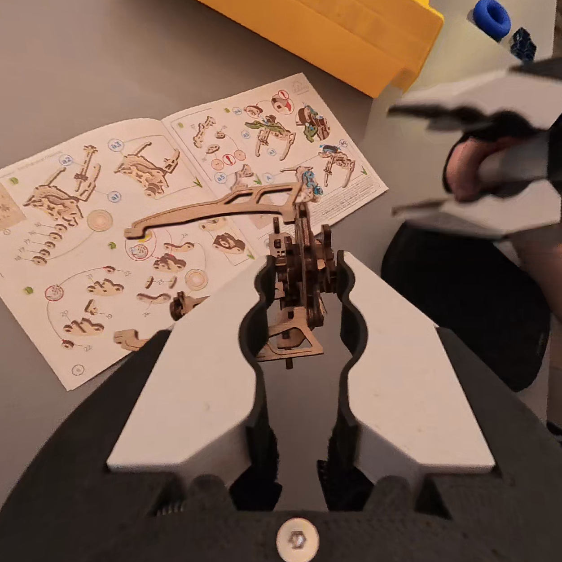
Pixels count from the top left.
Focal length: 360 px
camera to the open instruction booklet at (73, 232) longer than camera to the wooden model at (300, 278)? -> Yes.
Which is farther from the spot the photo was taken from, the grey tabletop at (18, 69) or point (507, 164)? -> It's the grey tabletop at (18, 69).
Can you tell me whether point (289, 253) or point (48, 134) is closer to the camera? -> Point (289, 253), it seems.
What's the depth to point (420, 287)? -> Around 30.2 cm.
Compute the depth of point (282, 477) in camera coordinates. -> About 24.1 cm from the camera.
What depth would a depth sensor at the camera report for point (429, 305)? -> About 29.8 cm from the camera.
